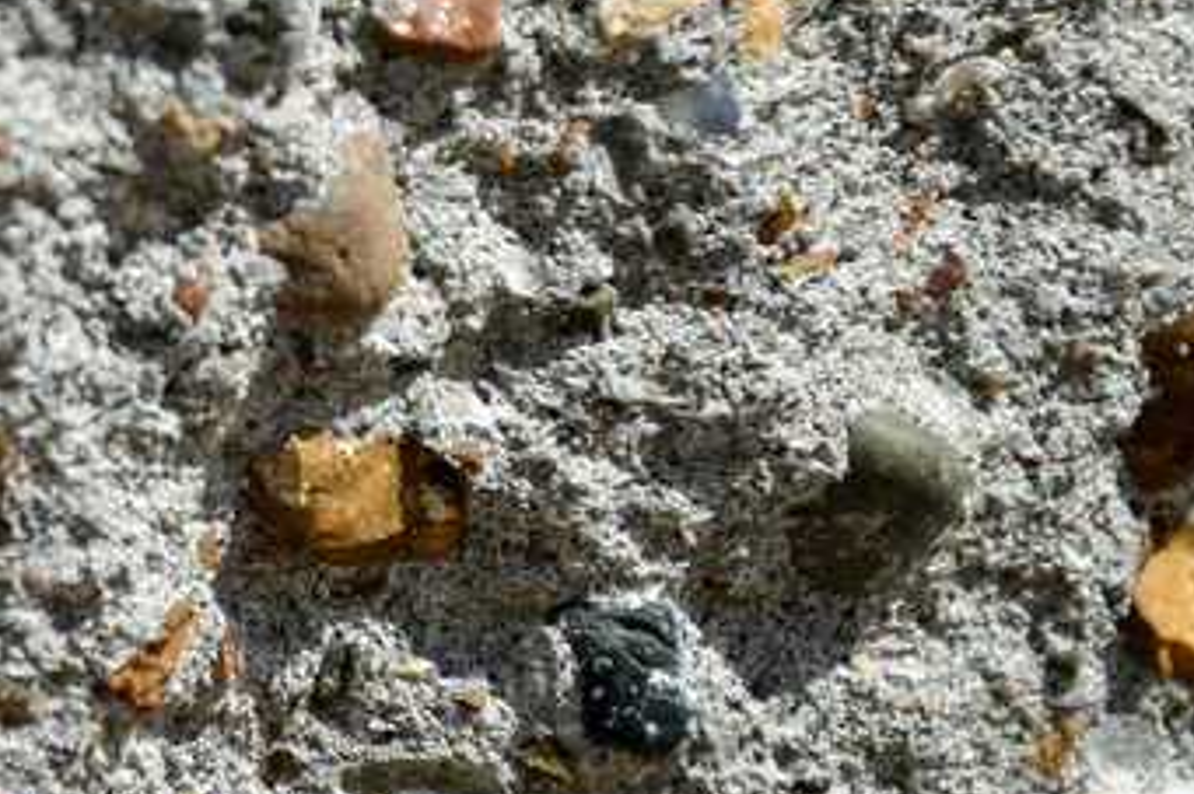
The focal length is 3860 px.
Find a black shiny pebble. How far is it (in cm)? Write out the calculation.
Location: (628, 676)
Edge pixels: (597, 606), (663, 753)
Span in pixels = sqrt((663 - 597)^2 + (753 - 606)^2) = 161 px
True span: about 1.2 cm
Distance from the camera = focal length * true span / span in pixels = 3860 * 1.2 / 161 = 28.8 cm
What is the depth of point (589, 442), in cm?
28.0
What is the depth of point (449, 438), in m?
0.277
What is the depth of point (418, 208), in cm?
27.2
